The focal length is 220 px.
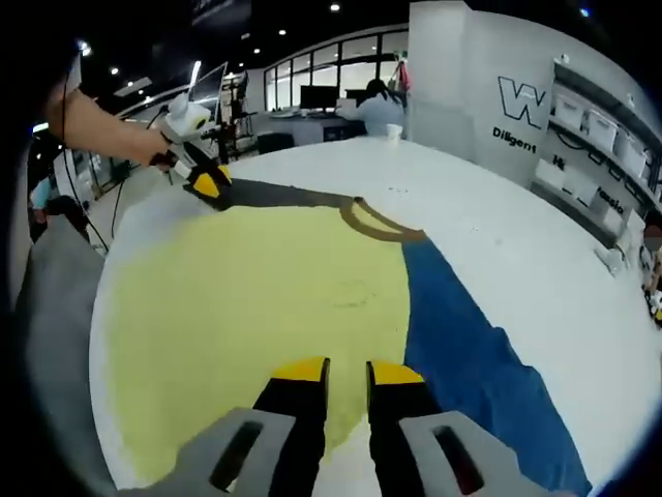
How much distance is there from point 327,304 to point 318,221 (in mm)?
146

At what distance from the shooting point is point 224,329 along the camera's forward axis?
0.558ft

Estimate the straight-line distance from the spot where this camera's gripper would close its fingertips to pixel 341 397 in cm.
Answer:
4.4

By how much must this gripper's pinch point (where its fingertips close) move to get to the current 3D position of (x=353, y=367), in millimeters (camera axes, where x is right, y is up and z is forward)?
(-4, -26, 25)

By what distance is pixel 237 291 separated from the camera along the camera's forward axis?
0.673ft

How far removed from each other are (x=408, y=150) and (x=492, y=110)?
1916 mm

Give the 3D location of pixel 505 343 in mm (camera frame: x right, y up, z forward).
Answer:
(158, -82, 160)

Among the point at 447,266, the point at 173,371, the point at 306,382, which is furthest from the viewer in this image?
the point at 447,266

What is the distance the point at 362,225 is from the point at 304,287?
0.132 meters

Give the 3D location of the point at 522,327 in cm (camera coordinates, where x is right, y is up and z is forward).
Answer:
(19.7, -7.5, 17.2)

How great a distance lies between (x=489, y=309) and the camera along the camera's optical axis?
0.195 m

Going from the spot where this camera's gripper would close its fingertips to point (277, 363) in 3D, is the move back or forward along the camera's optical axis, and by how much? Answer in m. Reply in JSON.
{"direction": "forward", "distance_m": 0.024}

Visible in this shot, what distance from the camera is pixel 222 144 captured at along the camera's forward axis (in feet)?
2.406

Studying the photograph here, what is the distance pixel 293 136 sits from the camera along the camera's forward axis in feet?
7.382

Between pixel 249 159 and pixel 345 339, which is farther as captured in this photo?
pixel 249 159

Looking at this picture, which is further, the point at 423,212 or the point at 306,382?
the point at 423,212

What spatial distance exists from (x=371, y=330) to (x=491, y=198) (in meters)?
0.487

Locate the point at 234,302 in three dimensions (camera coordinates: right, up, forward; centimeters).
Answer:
(-10.8, -4.3, 19.4)

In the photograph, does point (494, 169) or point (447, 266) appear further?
point (494, 169)

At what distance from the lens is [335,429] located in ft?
0.376

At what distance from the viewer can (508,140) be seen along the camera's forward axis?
1.548 m

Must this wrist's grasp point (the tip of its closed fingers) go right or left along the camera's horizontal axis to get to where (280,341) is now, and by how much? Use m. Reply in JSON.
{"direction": "left", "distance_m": 0.063}

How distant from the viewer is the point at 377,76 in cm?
272.7

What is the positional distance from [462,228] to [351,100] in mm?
2495

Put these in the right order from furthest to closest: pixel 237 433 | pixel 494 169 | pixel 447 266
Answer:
pixel 494 169
pixel 447 266
pixel 237 433

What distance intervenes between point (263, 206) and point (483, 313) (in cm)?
35.0

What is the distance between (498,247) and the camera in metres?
0.281
